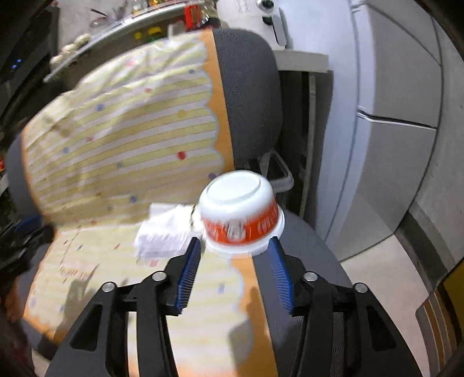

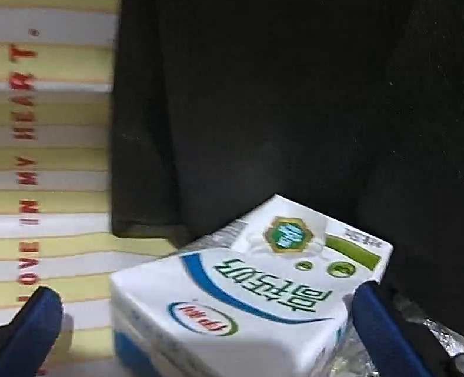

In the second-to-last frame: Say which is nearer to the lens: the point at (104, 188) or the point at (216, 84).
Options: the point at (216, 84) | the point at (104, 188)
the point at (216, 84)
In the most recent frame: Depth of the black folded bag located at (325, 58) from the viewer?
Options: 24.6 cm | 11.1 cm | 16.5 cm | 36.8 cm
11.1 cm
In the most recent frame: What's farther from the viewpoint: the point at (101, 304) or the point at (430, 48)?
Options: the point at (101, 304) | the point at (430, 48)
the point at (101, 304)
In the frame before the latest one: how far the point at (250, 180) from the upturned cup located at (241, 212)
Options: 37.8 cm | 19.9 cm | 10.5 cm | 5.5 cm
5.5 cm
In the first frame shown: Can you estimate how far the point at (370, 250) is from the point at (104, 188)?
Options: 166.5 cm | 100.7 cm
100.7 cm
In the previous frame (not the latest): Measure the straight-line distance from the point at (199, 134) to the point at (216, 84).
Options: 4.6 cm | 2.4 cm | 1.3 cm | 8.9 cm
8.9 cm
